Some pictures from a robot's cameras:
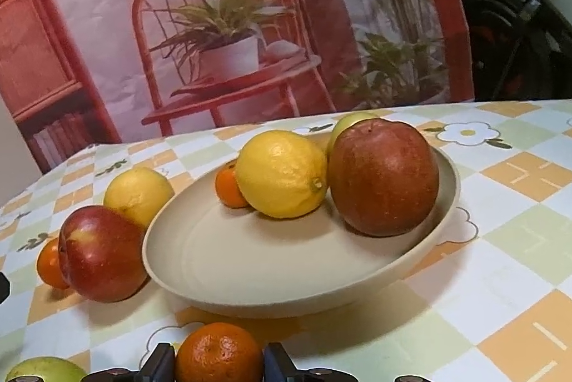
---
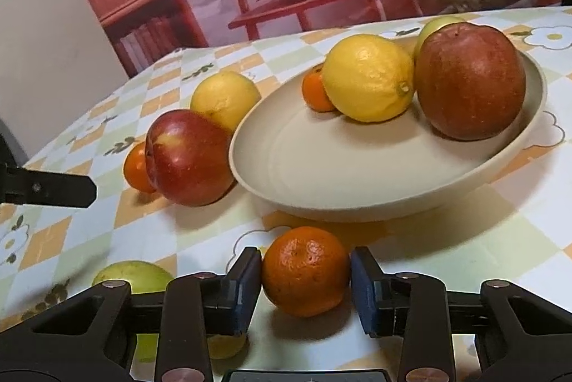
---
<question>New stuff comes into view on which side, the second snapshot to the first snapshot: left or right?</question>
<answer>Right</answer>
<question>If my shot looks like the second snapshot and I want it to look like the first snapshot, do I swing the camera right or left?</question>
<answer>Right</answer>
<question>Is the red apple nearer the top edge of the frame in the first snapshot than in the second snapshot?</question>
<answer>No</answer>
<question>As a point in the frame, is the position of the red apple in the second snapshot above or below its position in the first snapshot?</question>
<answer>Above</answer>
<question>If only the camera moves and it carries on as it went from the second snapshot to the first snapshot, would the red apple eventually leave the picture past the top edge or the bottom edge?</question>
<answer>The bottom edge</answer>
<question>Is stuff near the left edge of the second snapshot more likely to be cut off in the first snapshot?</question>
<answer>Yes</answer>
